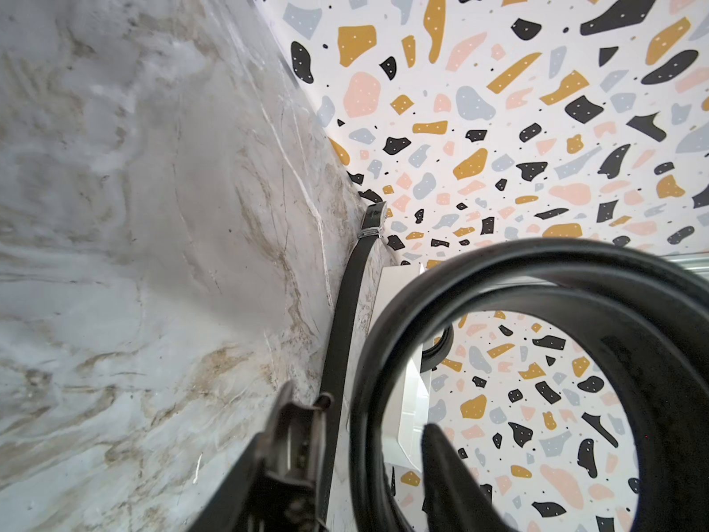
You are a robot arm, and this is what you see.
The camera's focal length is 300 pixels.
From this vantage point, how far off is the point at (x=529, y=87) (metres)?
0.398 metres
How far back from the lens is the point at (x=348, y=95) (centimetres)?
42.5 centimetres
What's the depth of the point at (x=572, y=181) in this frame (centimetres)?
51.5 centimetres
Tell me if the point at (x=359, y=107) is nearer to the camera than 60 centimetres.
yes
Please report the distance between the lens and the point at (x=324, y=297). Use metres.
0.390 metres
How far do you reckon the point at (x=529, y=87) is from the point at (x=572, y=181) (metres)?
0.195 metres
